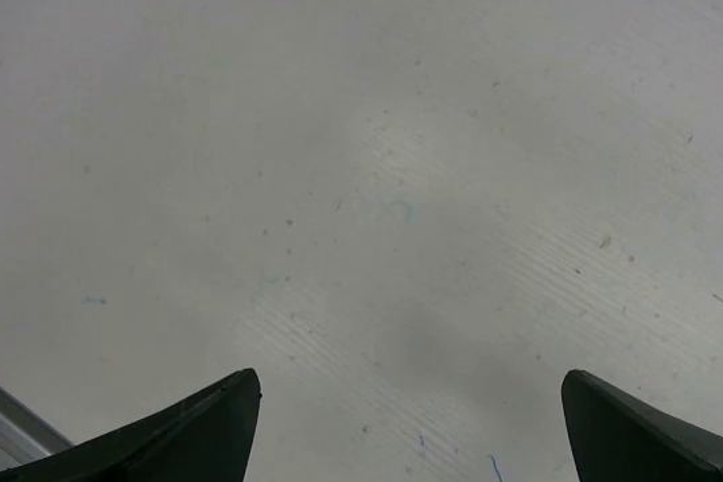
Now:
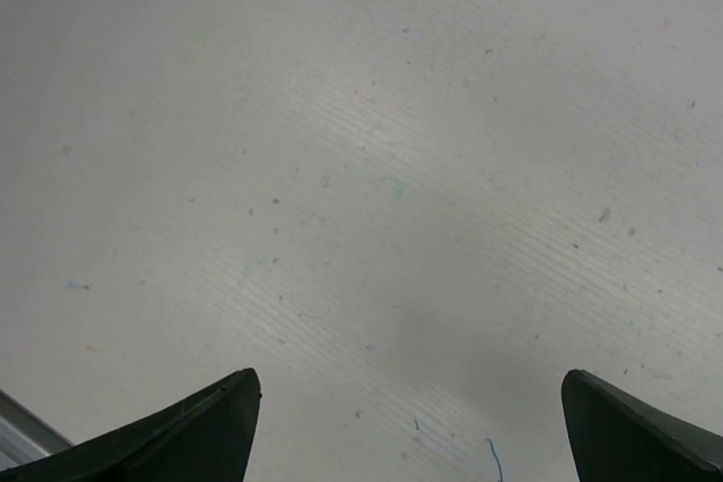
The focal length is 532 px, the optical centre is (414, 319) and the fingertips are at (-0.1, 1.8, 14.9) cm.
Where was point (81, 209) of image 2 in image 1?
[99, 226]
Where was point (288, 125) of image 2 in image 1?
[303, 150]
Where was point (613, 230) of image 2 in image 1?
[613, 257]
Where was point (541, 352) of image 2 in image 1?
[543, 372]
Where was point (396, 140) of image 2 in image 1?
[406, 166]
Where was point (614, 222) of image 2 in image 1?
[614, 249]
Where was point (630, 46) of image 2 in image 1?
[631, 82]
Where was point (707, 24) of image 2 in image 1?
[703, 64]
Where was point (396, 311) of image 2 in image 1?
[404, 330]
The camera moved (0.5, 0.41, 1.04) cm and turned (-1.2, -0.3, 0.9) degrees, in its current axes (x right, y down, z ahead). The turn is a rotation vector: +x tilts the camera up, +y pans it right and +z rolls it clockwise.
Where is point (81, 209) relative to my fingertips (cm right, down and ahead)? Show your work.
In image 1: (99, 226)
Lens distortion: small
Corrected for the turn = (99, 226) rotated by (1.2, 0.3, -0.9) degrees = (100, 220)
Disparity in x = 100 - 81 = 19 px
Pixels from centre = 100 - 414 = -314 px
Depth = (focal length * move right - pixels from centre * move ahead) / disparity = (532 * 0.5 - (-314) * 1.04) / 19 = (266 - (-326.56)) / 19 = 592.56 / 19 = 31.2 cm
Right of the camera ≈ -19.8 cm
Down from the camera ≈ -6.6 cm
Offset = (right, down, depth) - fingertips = (-19.8, -6.6, 31.2) - (-0.1, 1.8, 14.9) = (-19.7, -8.4, 16.3) cm
Would the fingertips close on that exact spot? no
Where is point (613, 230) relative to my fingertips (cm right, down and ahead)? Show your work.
In image 1: (613, 257)
Lens distortion: small
Corrected for the turn = (613, 257) rotated by (1.2, 0.3, -0.9) degrees = (616, 242)
Disparity in y = 242 - 230 = 12 px
Pixels from centre = 242 - 319 = -77 px
Depth = (focal length * move down - pixels from centre * move ahead) / disparity = (532 * 0.41 - (-77) * 1.04) / 12 = (218.12 - (-80.08)) / 12 = 298.2 / 12 = 24.8 cm
Right of the camera = (x - centre x) * depth / focal length = (613 - 414) * 24.8 / 532 = 9.3 cm
Down from the camera = (y - centre y) * depth / focal length = (230 - 319) * 24.8 / 532 = -4.1 cm
Offset = (right, down, depth) - fingertips = (9.3, -4.1, 24.8) - (-0.1, 1.8, 14.9) = (9.4, -5.9, 9.9) cm
Would the fingertips close on that exact spot? no
